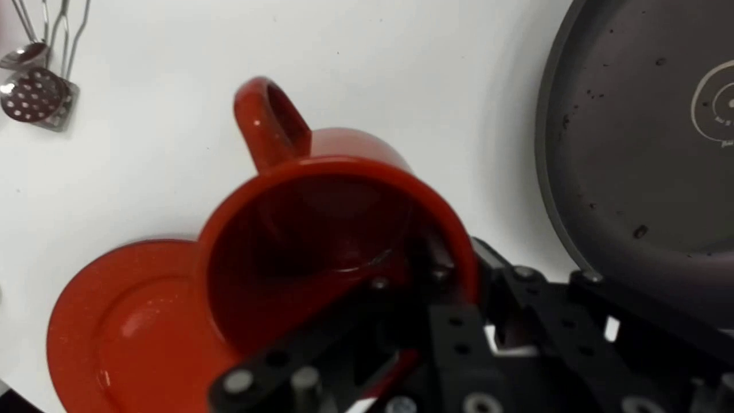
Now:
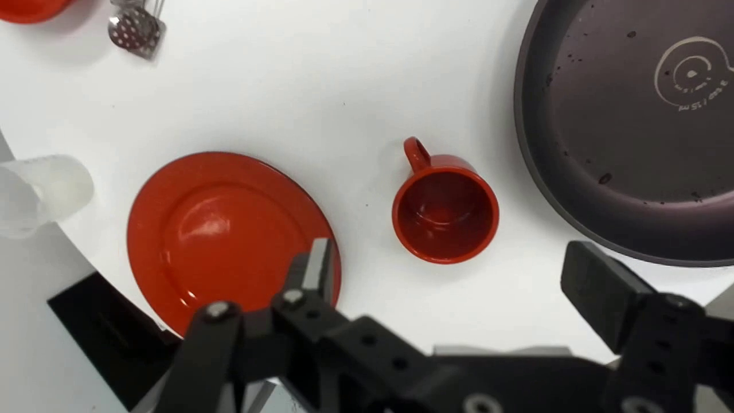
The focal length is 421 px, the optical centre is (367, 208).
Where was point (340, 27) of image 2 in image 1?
[303, 75]
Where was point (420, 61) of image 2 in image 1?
[406, 109]
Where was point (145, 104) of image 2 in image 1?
[60, 186]
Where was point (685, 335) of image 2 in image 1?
on the gripper
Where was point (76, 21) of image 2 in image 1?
out of view
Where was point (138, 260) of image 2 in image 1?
[65, 384]
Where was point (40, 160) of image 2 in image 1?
out of view
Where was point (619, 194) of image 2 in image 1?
[659, 249]
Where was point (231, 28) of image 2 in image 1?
[163, 85]
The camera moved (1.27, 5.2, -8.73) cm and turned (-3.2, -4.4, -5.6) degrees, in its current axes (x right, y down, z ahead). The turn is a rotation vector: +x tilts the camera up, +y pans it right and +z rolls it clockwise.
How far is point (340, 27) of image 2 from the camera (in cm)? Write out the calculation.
Same point in image 1: (303, 75)
Lens distortion: small
With the camera's turn undone = (303, 75) rotated by (3.2, 4.4, 5.6) degrees = (349, 46)
Disparity in y = 46 − 27 = 19 px
Pixels from centre = 46 − 208 = -162 px
Depth = (focal length × move down − pixels from centre × move ahead) / disparity = (421 × 5.2 − (-162) × (-8.73)) / 19 = (2189.2 − 1414.26) / 19 = 774.94 / 19 = 40.8 cm
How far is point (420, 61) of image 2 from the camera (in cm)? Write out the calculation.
Same point in image 1: (406, 109)
Lens distortion: small
With the camera's turn undone = (406, 109) rotated by (3.2, 4.4, 5.6) degrees = (451, 89)
Disparity in x = 451 − 420 = 31 px
Pixels from centre = 451 − 367 = 84 px
Depth = (focal length × move right − pixels from centre × move ahead) / disparity = (421 × 1.27 − 84 × (-8.73)) / 31 = (534.67 − (-733.32)) / 31 = 1267.99 / 31 = 40.9 cm
